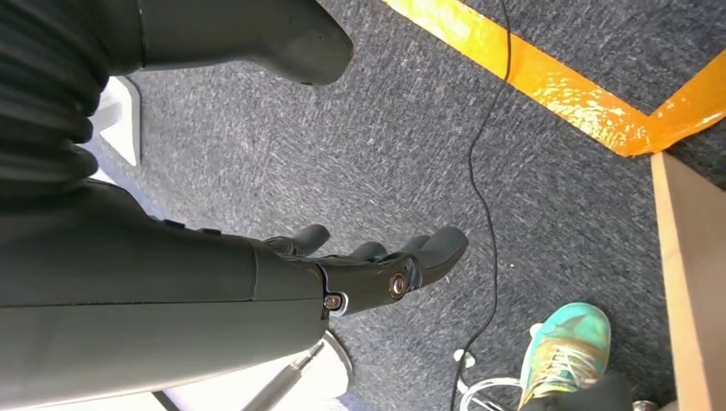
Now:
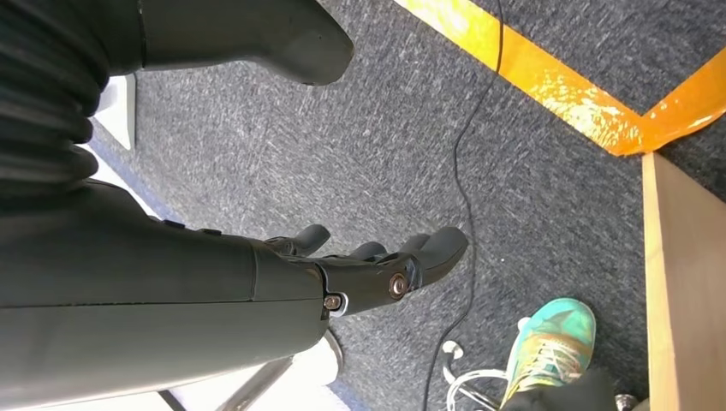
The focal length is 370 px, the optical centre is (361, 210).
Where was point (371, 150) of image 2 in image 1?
[376, 159]
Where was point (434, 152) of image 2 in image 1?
[439, 159]
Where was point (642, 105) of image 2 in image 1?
[648, 105]
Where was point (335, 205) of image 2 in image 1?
[341, 215]
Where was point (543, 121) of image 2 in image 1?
[548, 124]
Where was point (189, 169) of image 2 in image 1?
[194, 184]
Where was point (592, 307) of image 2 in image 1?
[605, 311]
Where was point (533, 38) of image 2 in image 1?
[535, 42]
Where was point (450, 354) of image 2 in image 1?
[462, 363]
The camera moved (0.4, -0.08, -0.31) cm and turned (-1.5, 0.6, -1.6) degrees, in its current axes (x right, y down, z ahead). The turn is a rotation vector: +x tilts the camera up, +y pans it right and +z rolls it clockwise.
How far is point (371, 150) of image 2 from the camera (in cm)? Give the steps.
In image 1: (376, 159)
Lens distortion: small
Without the rotation = (376, 159) rotated by (1.5, -0.6, 1.6) degrees = (374, 150)
Shift in x = 374 - 371 = 3 px, too small to triangulate
Depth ≈ 77.7 cm
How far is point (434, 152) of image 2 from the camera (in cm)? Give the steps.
In image 1: (439, 159)
Lens distortion: small
Without the rotation = (439, 159) rotated by (1.5, -0.6, 1.6) degrees = (437, 151)
Shift in x = 437 - 434 = 3 px, too small to triangulate
Depth ≈ 70.2 cm
